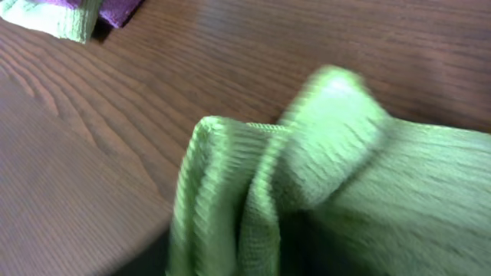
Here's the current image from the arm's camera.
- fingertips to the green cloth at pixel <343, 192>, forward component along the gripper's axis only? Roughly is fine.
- 4 centimetres
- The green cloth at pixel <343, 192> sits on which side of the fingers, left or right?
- right
